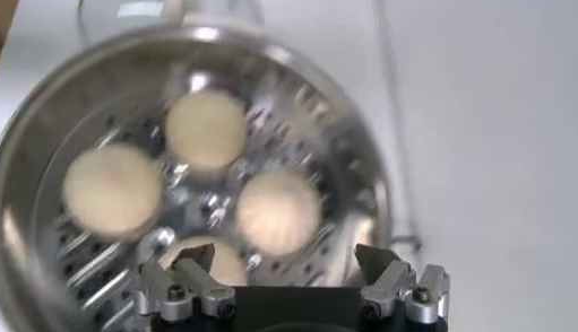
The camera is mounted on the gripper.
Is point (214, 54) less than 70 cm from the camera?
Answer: Yes.
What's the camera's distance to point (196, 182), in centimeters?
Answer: 34.4 cm.
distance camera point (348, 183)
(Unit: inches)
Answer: 13.7 in.
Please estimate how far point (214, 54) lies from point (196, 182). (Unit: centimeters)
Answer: 12.3 cm.
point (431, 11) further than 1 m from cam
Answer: No.
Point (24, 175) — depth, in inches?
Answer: 10.7 in.
